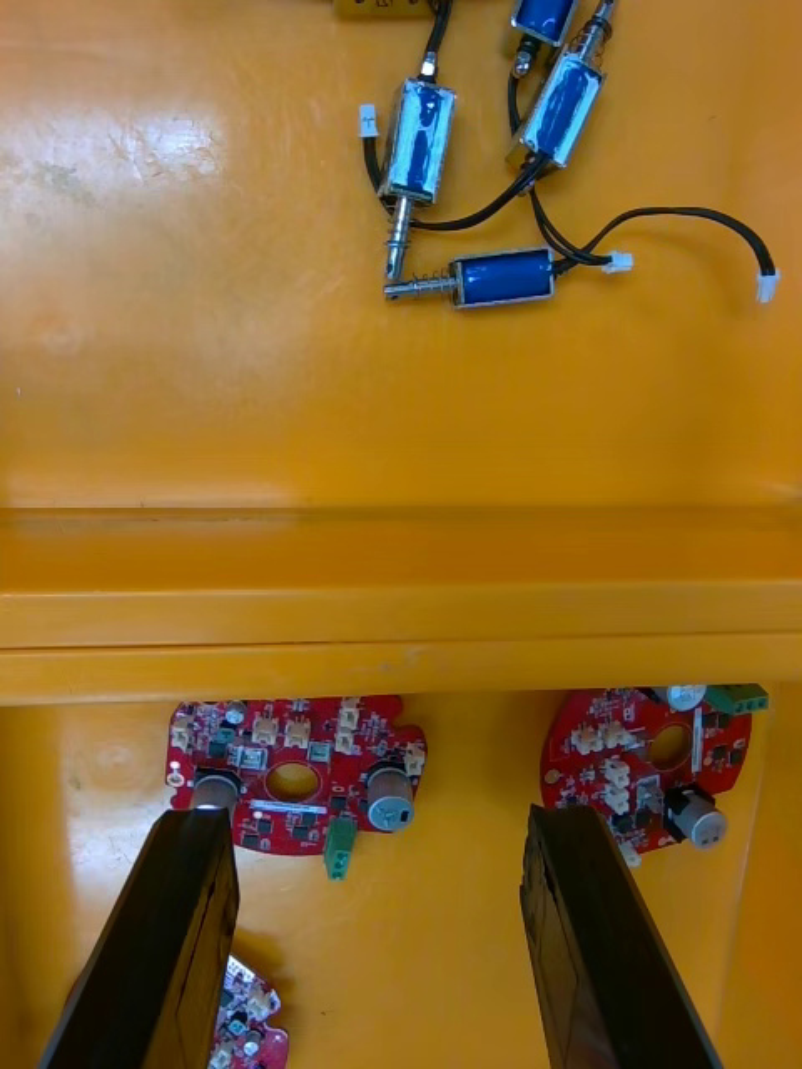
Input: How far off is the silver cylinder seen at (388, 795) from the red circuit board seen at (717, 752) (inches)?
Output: 5.2
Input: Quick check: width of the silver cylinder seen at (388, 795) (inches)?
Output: 0.6
